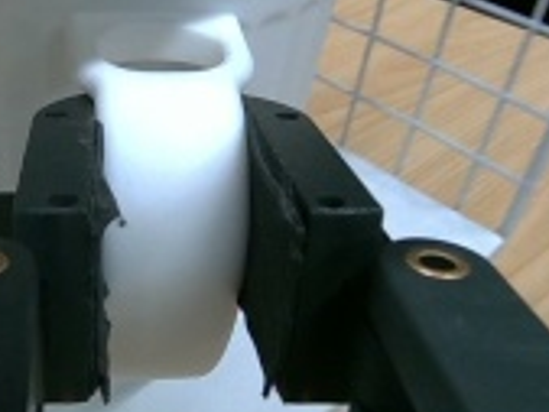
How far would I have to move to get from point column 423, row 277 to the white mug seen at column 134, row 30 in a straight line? 5.2 centimeters.
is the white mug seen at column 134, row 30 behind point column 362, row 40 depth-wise No.
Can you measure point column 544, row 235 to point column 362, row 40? 15.5 centimeters.
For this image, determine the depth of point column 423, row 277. 7.7 centimeters.
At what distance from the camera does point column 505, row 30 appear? 43.7 centimeters.
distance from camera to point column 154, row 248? 9.0 centimeters.
